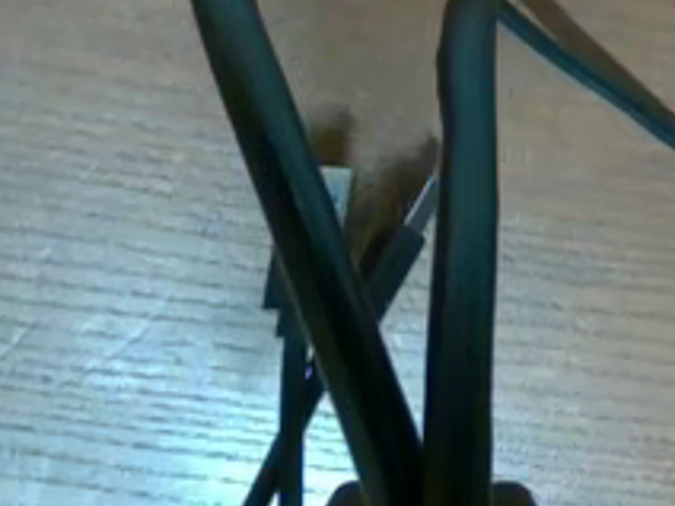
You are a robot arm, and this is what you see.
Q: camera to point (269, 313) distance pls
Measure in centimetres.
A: 22.5
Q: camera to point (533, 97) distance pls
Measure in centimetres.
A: 21.8
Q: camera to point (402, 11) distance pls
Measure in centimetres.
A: 21.4
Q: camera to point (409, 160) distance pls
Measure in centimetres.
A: 22.0
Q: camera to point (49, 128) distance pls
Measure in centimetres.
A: 21.7
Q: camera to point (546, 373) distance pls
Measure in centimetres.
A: 23.0
